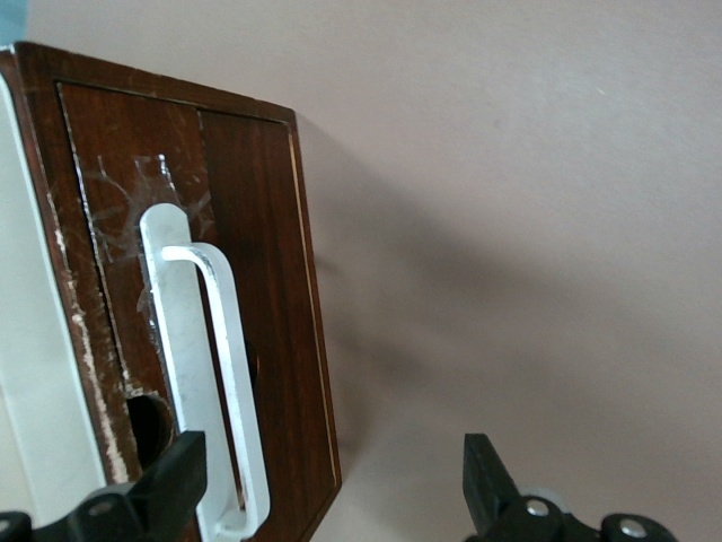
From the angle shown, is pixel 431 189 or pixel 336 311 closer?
pixel 431 189

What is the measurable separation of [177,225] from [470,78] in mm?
229

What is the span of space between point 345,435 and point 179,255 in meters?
0.278

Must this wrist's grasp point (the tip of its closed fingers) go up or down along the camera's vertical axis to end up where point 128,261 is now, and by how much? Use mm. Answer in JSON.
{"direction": "up", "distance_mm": 59}

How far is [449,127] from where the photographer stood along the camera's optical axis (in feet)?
1.077

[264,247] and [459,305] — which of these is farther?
[459,305]

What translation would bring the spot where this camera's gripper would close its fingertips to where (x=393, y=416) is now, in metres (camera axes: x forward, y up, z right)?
(0.237, -0.075, 0.039)

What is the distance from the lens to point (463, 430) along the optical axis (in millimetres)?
372

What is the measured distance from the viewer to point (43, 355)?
178 mm

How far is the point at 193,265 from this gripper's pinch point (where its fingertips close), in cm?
10.6

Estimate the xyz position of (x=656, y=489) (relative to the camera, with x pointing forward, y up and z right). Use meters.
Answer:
(0.328, -0.160, 0.220)

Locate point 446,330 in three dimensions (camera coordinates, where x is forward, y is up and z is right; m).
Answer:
(0.369, -0.045, 0.069)

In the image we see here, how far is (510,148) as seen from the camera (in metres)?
0.317

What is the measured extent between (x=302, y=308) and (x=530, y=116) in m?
0.222

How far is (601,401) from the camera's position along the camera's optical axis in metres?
0.327

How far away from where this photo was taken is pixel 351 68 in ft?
1.121

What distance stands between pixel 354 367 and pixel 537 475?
6.99 inches

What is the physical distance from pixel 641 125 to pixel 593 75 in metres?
0.045

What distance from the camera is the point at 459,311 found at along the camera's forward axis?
1.186 feet

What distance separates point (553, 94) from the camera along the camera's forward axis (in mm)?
298

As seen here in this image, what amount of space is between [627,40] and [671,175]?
9.1cm

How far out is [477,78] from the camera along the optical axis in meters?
0.314

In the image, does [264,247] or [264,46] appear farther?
[264,46]

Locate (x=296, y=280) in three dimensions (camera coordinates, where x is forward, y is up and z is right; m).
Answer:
(0.343, -0.003, -0.053)

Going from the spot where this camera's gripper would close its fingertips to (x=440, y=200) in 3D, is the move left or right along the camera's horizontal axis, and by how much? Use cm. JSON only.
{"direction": "right", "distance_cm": 7.2}
